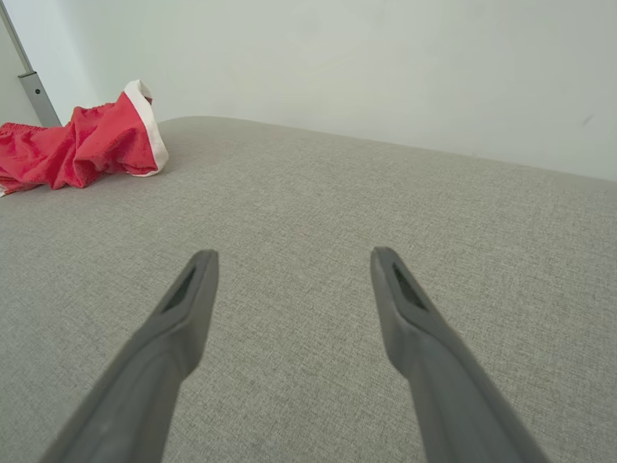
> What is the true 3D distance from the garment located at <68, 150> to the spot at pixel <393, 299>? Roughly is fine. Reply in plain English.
About 446 mm, straight-line.
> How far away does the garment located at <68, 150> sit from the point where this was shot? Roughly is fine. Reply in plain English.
About 418 mm from the camera.
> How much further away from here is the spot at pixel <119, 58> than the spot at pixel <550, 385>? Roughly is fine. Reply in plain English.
Around 745 mm, I think.
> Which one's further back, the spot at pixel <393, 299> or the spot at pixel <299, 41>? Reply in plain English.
It would be the spot at pixel <299, 41>.
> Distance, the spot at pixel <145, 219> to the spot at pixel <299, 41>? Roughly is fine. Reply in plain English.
roughly 428 mm
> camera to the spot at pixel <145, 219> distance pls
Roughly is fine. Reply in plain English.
331 mm from the camera.
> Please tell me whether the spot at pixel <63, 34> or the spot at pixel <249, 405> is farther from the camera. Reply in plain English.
I'd go with the spot at pixel <63, 34>.
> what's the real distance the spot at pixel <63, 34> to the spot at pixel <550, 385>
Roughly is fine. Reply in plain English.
It comes to 1241 mm.
